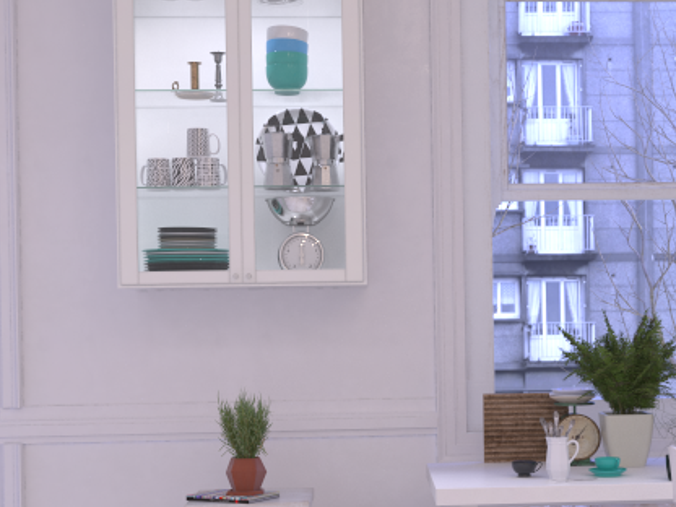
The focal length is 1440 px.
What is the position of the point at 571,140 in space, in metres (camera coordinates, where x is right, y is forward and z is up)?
(0.88, 5.40, 0.43)

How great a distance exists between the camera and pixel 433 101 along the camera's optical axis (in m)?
5.25

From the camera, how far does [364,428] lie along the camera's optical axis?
5.20 metres

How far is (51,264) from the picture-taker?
5.27 meters

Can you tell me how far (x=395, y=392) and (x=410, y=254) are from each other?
1.66 feet

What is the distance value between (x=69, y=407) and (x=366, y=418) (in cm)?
106

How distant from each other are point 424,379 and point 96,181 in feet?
4.50

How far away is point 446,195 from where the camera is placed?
5.25m

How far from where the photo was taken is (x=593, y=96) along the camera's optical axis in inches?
213

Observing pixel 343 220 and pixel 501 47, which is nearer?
pixel 343 220

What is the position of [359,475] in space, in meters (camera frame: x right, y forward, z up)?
(0.08, 5.21, -0.80)

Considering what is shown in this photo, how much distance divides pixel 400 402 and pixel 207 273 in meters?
0.88

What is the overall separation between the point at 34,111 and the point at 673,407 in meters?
2.55

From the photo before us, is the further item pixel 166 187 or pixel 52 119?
pixel 52 119

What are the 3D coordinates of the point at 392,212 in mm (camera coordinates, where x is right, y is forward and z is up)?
(200, 5252, 150)

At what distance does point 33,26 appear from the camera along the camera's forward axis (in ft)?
17.4

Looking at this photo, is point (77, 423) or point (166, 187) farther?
point (77, 423)

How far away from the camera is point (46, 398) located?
5.25m

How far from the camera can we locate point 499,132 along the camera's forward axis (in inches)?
212

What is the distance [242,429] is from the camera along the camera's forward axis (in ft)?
15.4

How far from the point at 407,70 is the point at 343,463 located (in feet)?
4.74
